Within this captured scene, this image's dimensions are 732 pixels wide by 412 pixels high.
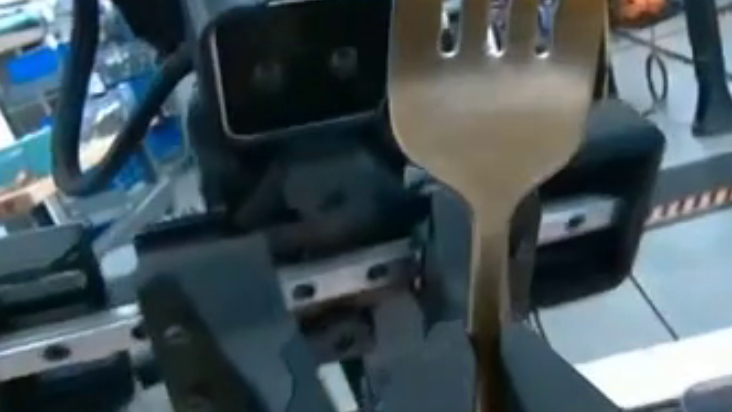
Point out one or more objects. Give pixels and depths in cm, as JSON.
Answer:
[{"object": "gold fork", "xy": [492, 78], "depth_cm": 10.3}]

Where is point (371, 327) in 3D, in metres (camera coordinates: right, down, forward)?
(0.002, 0.035, 0.204)

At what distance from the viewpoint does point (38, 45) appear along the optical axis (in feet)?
14.515

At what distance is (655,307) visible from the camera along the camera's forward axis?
224.7 cm

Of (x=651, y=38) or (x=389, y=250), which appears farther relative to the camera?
(x=651, y=38)

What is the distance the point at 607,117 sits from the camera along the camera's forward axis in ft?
0.646

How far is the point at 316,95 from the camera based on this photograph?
174 millimetres

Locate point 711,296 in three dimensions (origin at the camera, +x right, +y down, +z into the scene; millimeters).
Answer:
(1095, 287, 2206)

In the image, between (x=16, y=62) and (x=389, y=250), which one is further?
(x=16, y=62)

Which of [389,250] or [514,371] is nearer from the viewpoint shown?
[514,371]

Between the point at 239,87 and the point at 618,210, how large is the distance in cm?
11.4

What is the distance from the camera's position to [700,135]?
11.387 ft

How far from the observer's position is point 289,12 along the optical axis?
0.518 ft

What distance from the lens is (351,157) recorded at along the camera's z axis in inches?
7.31

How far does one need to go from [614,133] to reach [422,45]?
0.352 ft

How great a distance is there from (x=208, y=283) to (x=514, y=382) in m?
0.096

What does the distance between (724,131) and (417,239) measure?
144.73 inches

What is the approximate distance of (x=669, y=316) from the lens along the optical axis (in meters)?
2.191
